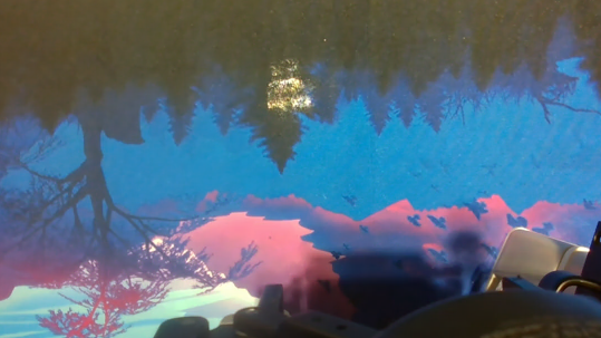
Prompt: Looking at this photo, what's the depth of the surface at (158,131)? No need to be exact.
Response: 43 centimetres.

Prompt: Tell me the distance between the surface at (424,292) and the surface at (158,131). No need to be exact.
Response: 26 centimetres.

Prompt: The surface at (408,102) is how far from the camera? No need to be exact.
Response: 42 centimetres.

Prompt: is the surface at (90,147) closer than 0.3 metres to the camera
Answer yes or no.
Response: No.

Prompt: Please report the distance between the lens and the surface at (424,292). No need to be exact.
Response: 43 centimetres.

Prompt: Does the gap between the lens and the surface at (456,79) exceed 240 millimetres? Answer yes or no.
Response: Yes.

